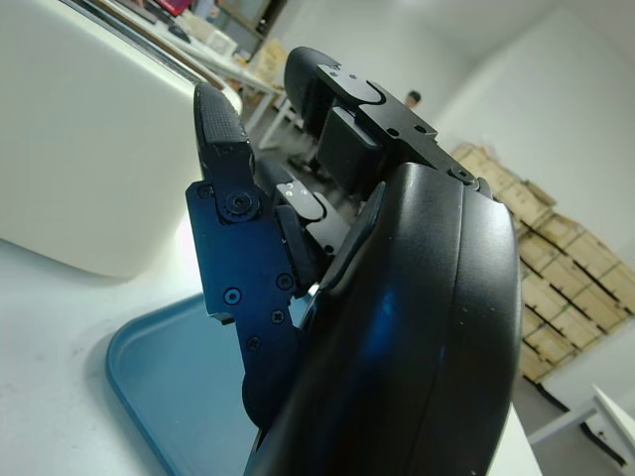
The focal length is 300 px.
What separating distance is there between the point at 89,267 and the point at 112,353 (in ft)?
0.232

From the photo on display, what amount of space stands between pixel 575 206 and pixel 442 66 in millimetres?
2403

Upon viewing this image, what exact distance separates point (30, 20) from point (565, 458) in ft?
11.540

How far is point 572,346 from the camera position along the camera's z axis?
2.791 metres

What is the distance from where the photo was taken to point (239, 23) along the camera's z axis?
4.564 m

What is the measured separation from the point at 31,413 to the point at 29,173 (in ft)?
0.456

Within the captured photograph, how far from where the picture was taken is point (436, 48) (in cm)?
400.8

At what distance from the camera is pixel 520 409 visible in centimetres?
241.3

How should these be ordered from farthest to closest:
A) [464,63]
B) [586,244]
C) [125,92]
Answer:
[464,63], [586,244], [125,92]

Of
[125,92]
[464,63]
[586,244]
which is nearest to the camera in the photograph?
[125,92]

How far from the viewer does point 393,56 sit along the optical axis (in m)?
4.214

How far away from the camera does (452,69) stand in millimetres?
3963

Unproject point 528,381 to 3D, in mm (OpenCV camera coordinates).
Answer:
(2214, 1486, 2944)

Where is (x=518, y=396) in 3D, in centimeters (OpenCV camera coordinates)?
(185.1, 143.1, 257.6)

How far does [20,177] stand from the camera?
0.182 metres

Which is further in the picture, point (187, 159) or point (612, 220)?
point (612, 220)

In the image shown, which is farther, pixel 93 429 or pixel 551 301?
pixel 551 301

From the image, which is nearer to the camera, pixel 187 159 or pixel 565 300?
pixel 187 159

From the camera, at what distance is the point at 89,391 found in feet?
0.589

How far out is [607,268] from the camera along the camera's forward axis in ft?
8.494

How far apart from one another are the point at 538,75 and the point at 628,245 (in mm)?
1930

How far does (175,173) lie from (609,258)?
3651 millimetres

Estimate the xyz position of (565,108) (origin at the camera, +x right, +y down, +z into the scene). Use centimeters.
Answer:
(255.2, -123.1, 289.4)
